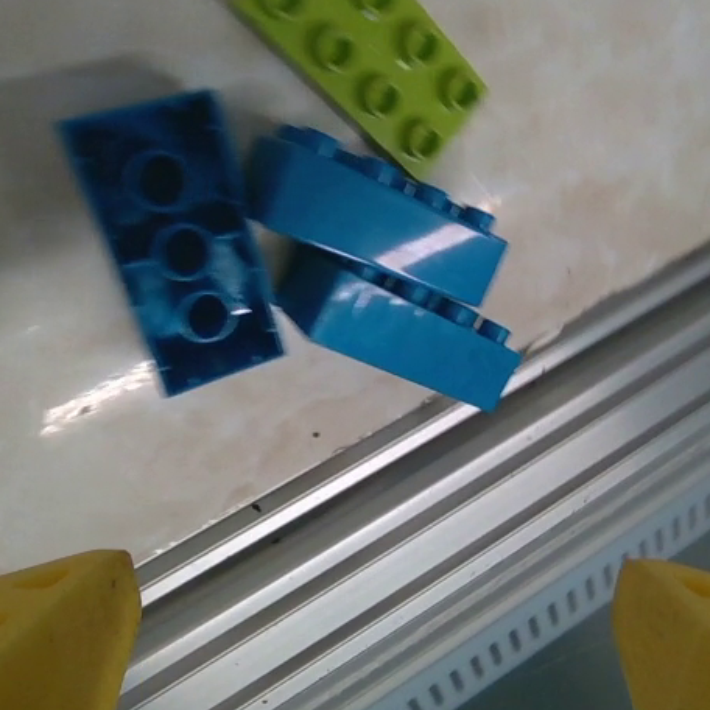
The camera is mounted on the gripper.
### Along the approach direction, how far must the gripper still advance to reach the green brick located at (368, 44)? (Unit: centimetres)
Looking down the gripper's axis, the fingertips are behind the green brick located at (368, 44) by 9.6 cm.

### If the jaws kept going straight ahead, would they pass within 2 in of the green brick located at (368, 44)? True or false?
false

